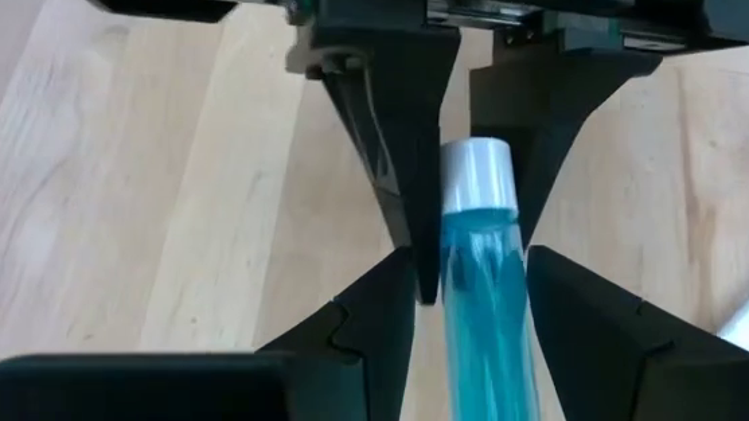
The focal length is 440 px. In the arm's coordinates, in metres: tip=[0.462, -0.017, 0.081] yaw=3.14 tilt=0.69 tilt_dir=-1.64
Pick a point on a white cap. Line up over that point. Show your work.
White cap: at (478, 184)
Where the gripper would land: (470, 260)
Error right in the picture: about 0.002 m
Error up in the picture: about 0.018 m
Picture right, in the arm's axes = (cos(yaw), sin(yaw)) = (cos(3.14), sin(3.14)) = (-1.000, 0.002)
Picture up, in the arm's axes = (-sin(yaw), cos(yaw)) = (-0.002, -1.000)
Move = error right * picture right + error up * picture up = 0.002 * (-1.000, 0.002) + 0.018 * (-0.002, -1.000) = (-0.002, -0.018) m
Target = tip + move = (0.462, -0.017) + (-0.002, -0.018) = (0.460, -0.035) m
Length of the move = sqrt((-0.002)^2 + (-0.018)^2) = 0.018 m
Already lined up (within 0.02 m)? 0.018 < 0.02, so yes
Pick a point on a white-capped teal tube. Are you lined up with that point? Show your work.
White-capped teal tube: at (484, 292)
Where the gripper would land: (470, 260)
Error right in the picture: about 0.002 m
Error up in the picture: about -0.008 m
Picture right, in the arm's axes = (cos(yaw), sin(yaw)) = (cos(3.14), sin(3.14)) = (-1.000, 0.002)
Picture up, in the arm's axes = (-sin(yaw), cos(yaw)) = (-0.002, -1.000)
Move = error right * picture right + error up * picture up = 0.002 * (-1.000, 0.002) + (-0.008) * (-0.002, -1.000) = (-0.002, 0.008) m
Target = tip + move = (0.462, -0.017) + (-0.002, 0.008) = (0.460, -0.009) m
Length of the move = sqrt((-0.002)^2 + 0.008^2) = 0.008 m
Lined up (within 0.02 m)? 0.008 < 0.02, so yes
